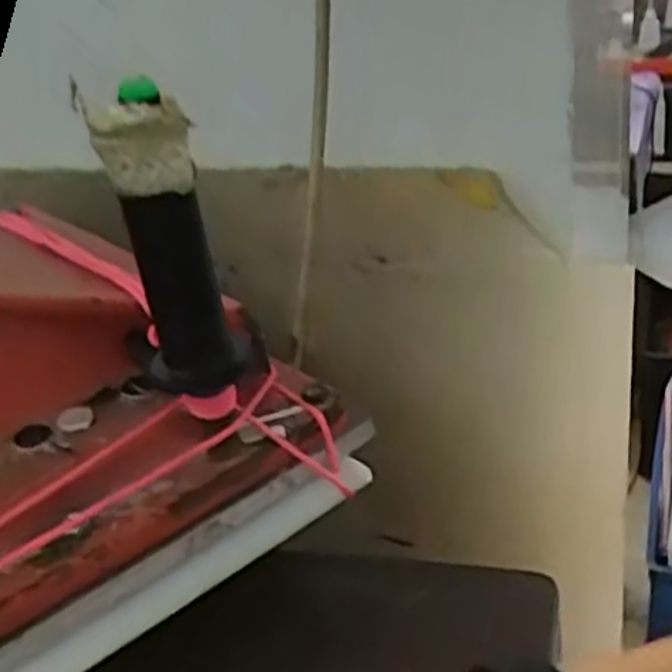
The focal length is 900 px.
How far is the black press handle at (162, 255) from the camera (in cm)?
41.6
